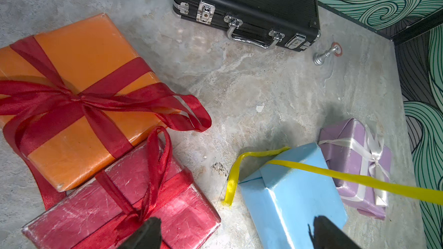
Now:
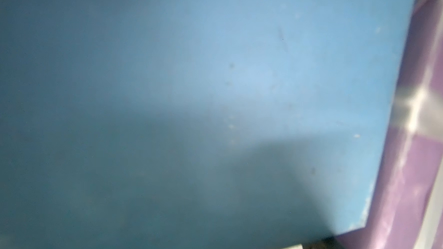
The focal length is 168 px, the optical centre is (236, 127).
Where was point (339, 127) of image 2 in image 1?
[317, 152]
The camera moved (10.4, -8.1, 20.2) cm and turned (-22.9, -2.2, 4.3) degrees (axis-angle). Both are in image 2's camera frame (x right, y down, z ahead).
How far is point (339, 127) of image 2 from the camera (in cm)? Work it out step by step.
In image 1: (317, 152)
Lens distortion: small
Corrected for the turn = (317, 152) rotated by (22.9, 2.2, -4.3) degrees = (327, 77)
Parallax in y = 77 - 127 = -50 px
Pixels from centre = 77 - 127 = -50 px
Depth = (focal length × move down - pixels from centre × move ahead) / parallax = (168 × (-8.1) - (-50) × 20.2) / (-50) = (-1360.8 - (-1010)) / (-50) = -350.8 / (-50) = 7.0 cm
